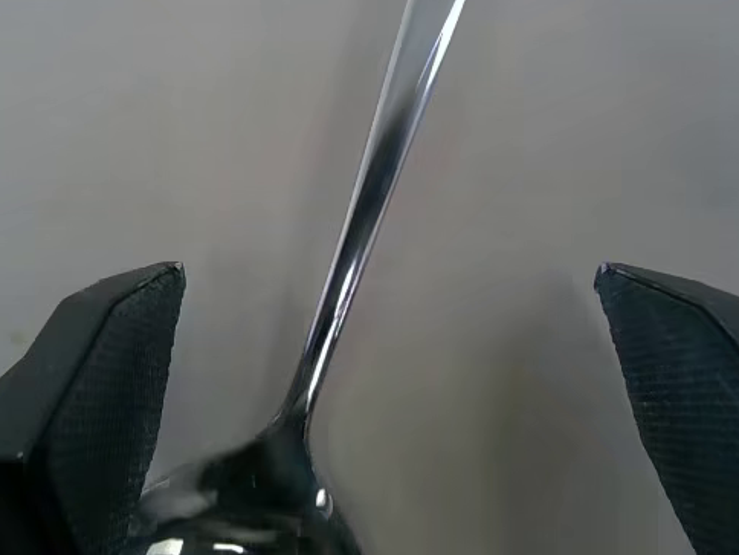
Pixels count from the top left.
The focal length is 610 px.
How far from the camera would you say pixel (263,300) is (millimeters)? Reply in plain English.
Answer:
The z-distance from the camera to pixel (263,300) is 106 mm.
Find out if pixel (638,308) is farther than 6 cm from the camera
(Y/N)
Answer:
Y.
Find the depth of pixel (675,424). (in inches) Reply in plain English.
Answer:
The camera sees pixel (675,424) at a depth of 3.2 in.
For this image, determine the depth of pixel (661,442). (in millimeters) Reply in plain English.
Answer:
The camera is separated from pixel (661,442) by 86 mm.
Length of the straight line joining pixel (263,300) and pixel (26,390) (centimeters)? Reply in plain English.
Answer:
The distance of pixel (263,300) from pixel (26,390) is about 5.0 cm.
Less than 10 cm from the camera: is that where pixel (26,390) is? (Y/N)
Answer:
Y.
